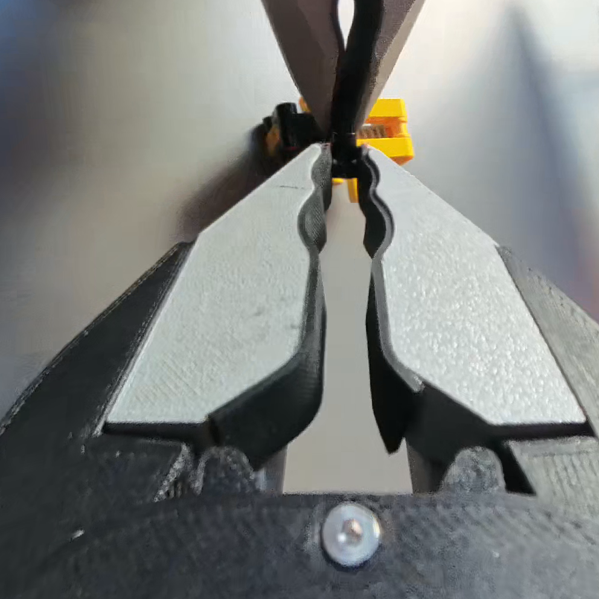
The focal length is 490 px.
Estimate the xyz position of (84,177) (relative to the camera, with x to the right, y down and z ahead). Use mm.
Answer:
(-67, -40, 155)

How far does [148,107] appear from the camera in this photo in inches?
6.53

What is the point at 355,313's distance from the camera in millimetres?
208

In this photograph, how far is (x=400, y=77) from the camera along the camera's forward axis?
23.4 centimetres

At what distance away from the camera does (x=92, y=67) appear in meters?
0.16

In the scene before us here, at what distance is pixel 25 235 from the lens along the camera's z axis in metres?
0.15

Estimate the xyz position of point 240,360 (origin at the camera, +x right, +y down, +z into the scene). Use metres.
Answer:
(-0.008, 0.008, 0.077)

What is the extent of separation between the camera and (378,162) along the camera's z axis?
11.7 cm

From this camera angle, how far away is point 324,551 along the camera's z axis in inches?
2.18

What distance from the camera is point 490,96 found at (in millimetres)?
277

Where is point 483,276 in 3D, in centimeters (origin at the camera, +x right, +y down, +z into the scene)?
(3.4, -0.5, 8.6)

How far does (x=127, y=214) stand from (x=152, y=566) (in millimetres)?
126

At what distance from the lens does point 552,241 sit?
29.7 cm
